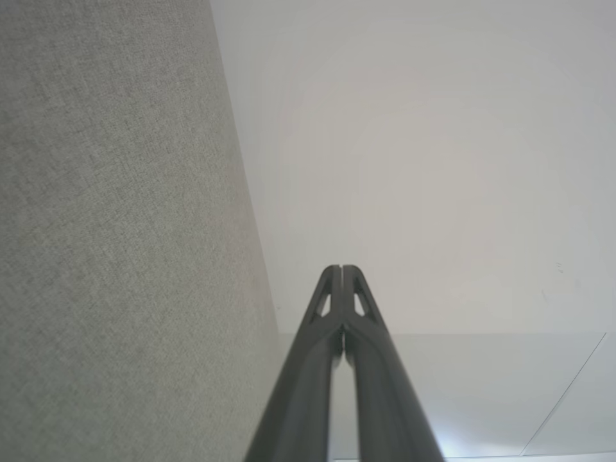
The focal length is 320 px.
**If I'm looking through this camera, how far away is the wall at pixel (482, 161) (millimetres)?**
The wall at pixel (482, 161) sits 471 mm from the camera.

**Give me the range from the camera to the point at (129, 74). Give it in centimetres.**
In camera coordinates, the point at (129, 74) has a depth of 20.0 cm.

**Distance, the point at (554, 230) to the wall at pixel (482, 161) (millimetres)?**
The direct distance between the point at (554, 230) and the wall at pixel (482, 161) works out to 189 mm.

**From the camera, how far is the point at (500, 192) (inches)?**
The estimated depth of the point at (500, 192) from the camera is 19.3 in.

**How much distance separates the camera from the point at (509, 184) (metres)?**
The camera is separated from the point at (509, 184) by 0.478 m.

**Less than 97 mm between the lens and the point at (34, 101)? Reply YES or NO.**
NO.

